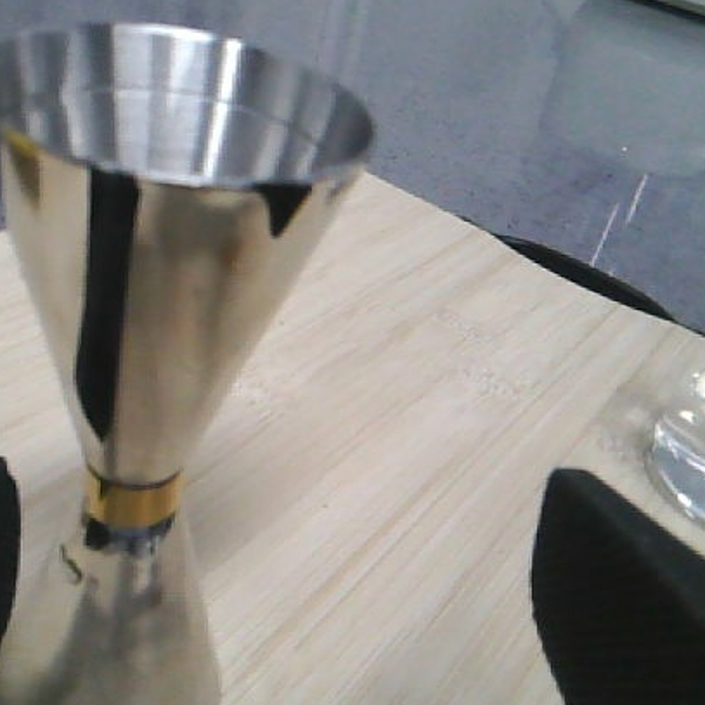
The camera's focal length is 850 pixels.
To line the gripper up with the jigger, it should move 0.4 in to the left and 1.9 in up.
